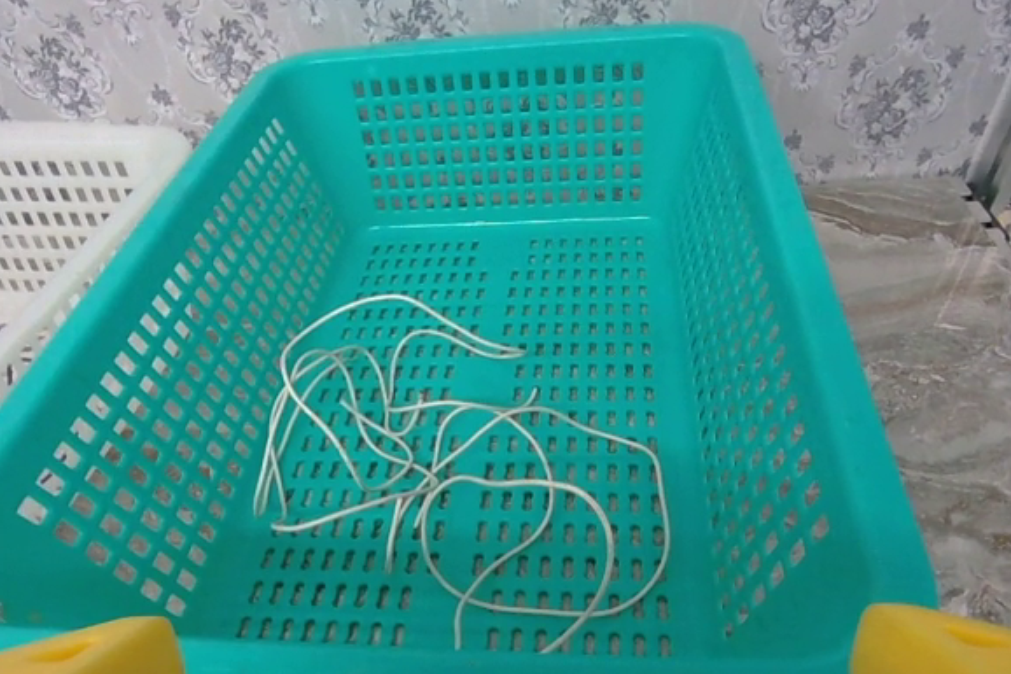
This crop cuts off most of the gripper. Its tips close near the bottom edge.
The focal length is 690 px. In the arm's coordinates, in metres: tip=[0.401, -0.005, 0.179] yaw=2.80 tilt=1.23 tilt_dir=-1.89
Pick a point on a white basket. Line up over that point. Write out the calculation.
White basket: at (46, 196)
Going straight down, the gripper lands: below the picture
Offset right in the picture ≈ -0.260 m
Offset up in the picture ≈ 0.299 m
Picture right, in the arm's axes = (cos(yaw), sin(yaw)) = (cos(2.80), sin(2.80)) = (-0.942, 0.335)
Picture up, in the arm's axes = (-sin(yaw), cos(yaw)) = (-0.335, -0.942)
Move = offset right × picture right + offset up × picture up = -0.260 × (-0.942, 0.335) + 0.299 × (-0.335, -0.942) = (0.145, -0.369) m
New position = tip + move = (0.401, -0.005) + (0.145, -0.369) = (0.546, -0.374) m
Distance to move = √(0.145² + (-0.369)²) = 0.396 m
Lined up before the move (within 0.02 m)? 0.396 ≥ 0.02, so no
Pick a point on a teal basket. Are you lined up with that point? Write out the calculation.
Teal basket: at (583, 193)
Going straight down, the gripper lands: below the picture
Offset right in the picture ≈ 0.035 m
Offset up in the picture ≈ 0.336 m
Picture right, in the arm's axes = (cos(yaw), sin(yaw)) = (cos(2.80), sin(2.80)) = (-0.942, 0.335)
Picture up, in the arm's axes = (-sin(yaw), cos(yaw)) = (-0.335, -0.942)
Move = offset right × picture right + offset up × picture up = 0.035 × (-0.942, 0.335) + 0.336 × (-0.335, -0.942) = (-0.146, -0.305) m
New position = tip + move = (0.401, -0.005) + (-0.146, -0.305) = (0.255, -0.310) m
Distance to move = √((-0.146)² + (-0.305)²) = 0.338 m
Lined up (within 0.02 m)? 0.338 ≥ 0.02, so no
